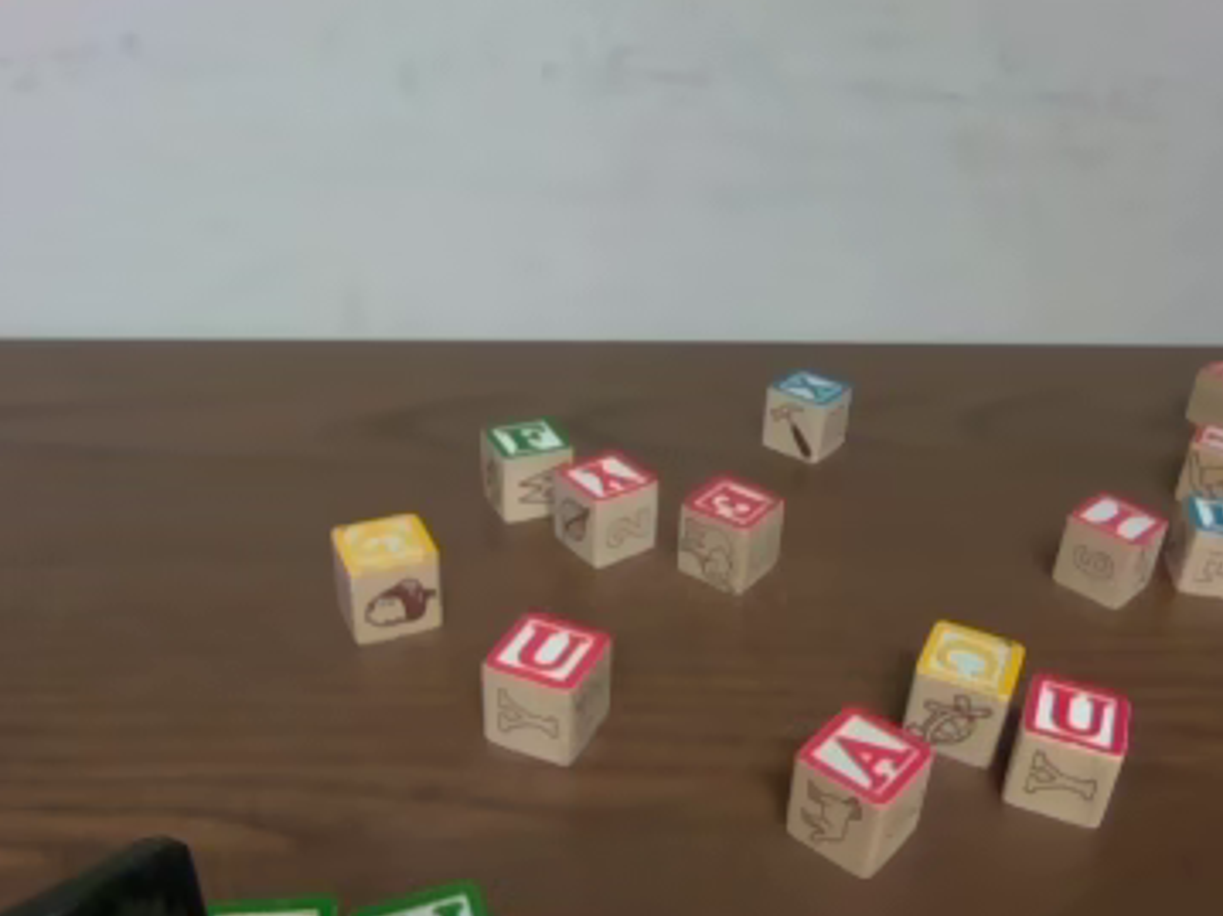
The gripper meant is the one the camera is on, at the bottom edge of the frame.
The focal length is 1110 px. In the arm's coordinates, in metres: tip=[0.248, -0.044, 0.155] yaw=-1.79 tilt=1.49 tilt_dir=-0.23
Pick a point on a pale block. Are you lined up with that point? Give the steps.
Pale block: pixel (546, 665)
Where the gripper would land if lowered vertically: below the image
Error right in the image ≈ -0.043 m
Error up in the image ≈ 0.195 m
Image right, in the arm's axes = (cos(yaw), sin(yaw)) = (cos(-1.79), sin(-1.79)) = (-0.217, -0.976)
Image up, in the arm's axes = (-sin(yaw), cos(yaw)) = (0.976, -0.217)
Move = error right * image right + error up * image up = -0.043 * (-0.217, -0.976) + 0.195 * (0.976, -0.217) = (0.200, 0.000) m
Goal = tip + move = (0.248, -0.044) + (0.200, 0.000) = (0.448, -0.044) m
Length of the move = sqrt(0.200^2 + 0.000^2) = 0.200 m
Lined up (within 0.02 m)? 0.200 >= 0.02, so no
